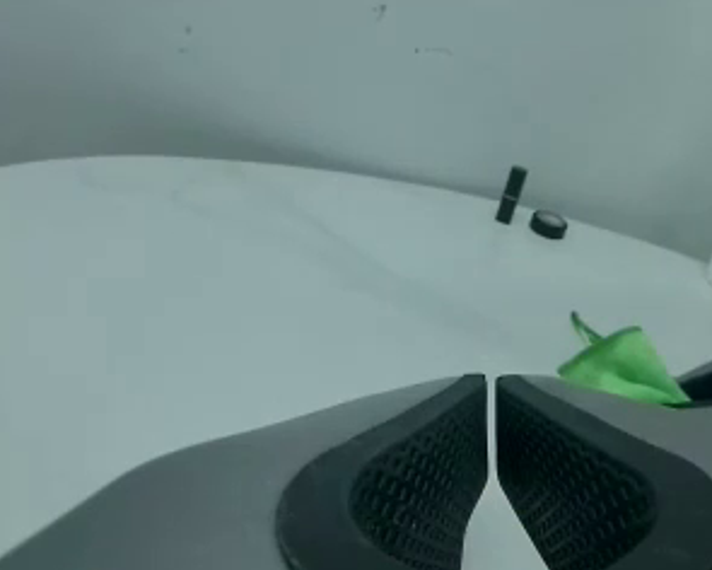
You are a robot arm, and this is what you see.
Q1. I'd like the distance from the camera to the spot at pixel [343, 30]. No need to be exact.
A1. 38 centimeters

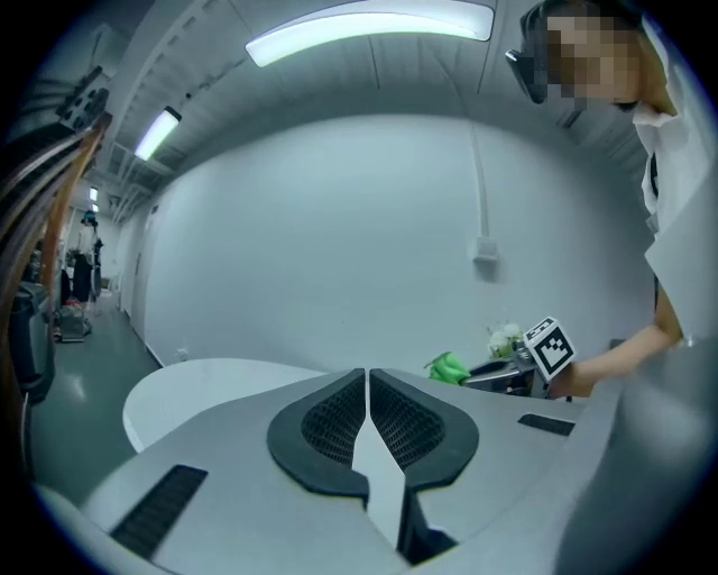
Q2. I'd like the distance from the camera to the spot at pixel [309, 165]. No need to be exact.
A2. 78 centimeters

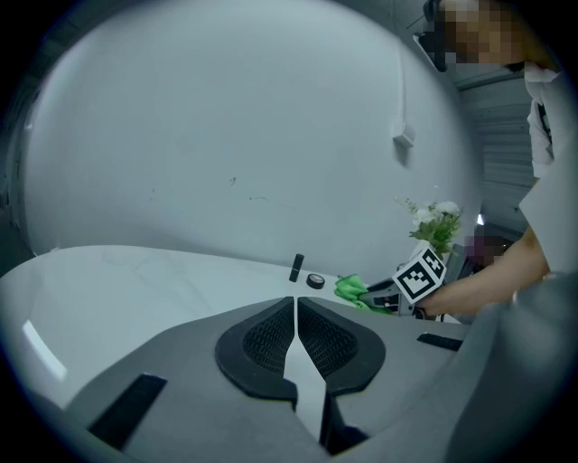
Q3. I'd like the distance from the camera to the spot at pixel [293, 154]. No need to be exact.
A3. 34 centimeters

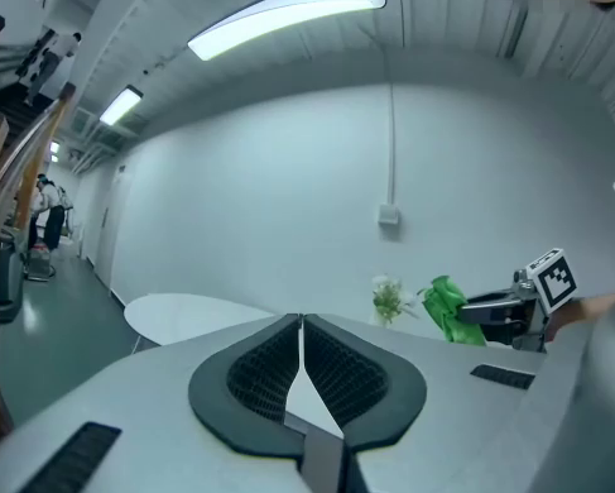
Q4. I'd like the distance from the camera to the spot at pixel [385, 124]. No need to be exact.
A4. 86 centimeters

